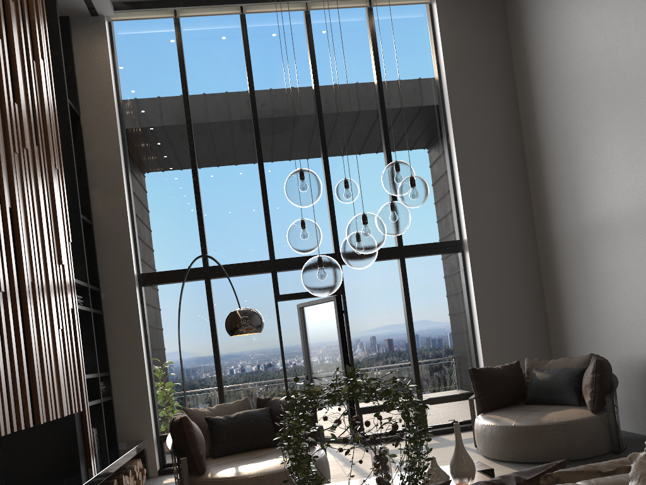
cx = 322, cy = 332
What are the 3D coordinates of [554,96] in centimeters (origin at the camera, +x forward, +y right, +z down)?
(657, 276, -280)

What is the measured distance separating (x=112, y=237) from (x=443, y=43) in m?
5.00

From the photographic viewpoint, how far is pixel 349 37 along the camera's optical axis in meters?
7.50

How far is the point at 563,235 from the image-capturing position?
6.74 m

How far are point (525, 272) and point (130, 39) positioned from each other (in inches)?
236

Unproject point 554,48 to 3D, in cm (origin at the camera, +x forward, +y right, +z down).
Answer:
(647, 271, -332)

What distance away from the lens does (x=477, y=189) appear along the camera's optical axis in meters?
7.33

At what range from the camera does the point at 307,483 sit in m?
1.26

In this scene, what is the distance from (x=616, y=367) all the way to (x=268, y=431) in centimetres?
384

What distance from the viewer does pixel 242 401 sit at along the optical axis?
5.72 m

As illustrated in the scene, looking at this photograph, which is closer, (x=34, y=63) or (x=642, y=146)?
(x=34, y=63)

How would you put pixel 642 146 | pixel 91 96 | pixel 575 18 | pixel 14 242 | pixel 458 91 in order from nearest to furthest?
1. pixel 14 242
2. pixel 642 146
3. pixel 575 18
4. pixel 91 96
5. pixel 458 91

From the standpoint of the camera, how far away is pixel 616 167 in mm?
5652

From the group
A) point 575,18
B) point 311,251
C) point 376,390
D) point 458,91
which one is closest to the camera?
point 376,390

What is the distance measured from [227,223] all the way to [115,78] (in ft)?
7.50

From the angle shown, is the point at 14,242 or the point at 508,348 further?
the point at 508,348

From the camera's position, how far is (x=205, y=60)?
7.28m

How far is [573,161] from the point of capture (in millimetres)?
6368

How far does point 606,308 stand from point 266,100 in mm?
4957

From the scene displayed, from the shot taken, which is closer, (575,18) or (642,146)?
(642,146)

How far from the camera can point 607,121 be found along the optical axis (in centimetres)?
570

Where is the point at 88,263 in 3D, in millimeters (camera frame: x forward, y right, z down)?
(6714, -2857, -836)

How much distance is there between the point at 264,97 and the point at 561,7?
145 inches
